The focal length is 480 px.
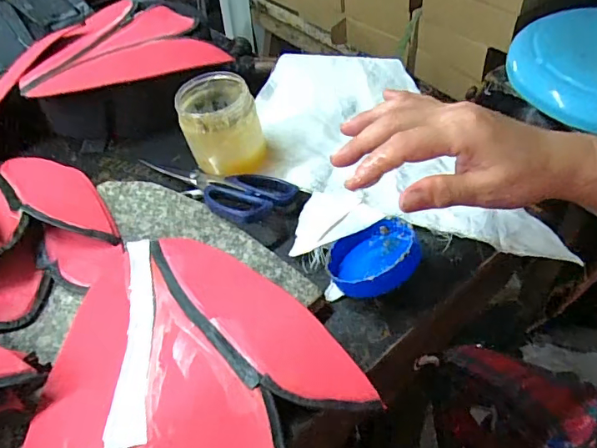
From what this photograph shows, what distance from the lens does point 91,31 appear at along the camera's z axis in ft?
1.97

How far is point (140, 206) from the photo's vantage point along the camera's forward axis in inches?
18.25

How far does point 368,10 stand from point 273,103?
2.048 feet

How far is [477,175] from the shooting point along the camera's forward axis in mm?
281

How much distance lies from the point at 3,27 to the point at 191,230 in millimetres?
529

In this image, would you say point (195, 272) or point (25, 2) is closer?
point (195, 272)

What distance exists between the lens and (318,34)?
1315mm

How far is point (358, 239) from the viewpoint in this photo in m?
0.41

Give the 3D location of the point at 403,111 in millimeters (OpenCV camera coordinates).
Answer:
(69, -74, 310)

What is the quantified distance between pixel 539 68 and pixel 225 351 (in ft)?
1.98

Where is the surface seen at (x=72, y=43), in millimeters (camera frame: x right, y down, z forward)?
(-272, -217, 588)

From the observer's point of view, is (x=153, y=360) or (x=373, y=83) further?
(x=373, y=83)

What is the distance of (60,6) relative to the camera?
733 millimetres

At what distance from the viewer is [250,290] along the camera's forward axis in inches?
14.77

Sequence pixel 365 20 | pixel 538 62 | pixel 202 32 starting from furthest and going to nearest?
pixel 365 20 → pixel 538 62 → pixel 202 32

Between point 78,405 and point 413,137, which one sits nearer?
point 413,137

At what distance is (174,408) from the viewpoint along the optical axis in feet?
1.05

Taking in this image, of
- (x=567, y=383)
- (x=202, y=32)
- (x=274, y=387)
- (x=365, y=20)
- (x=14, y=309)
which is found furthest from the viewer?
(x=365, y=20)

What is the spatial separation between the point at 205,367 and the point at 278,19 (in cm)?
133.1

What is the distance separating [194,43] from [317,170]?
8.69 inches

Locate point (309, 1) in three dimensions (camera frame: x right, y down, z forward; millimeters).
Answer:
(30, -584, 1252)

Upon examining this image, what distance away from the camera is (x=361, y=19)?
3.587 feet

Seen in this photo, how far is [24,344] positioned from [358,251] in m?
0.27
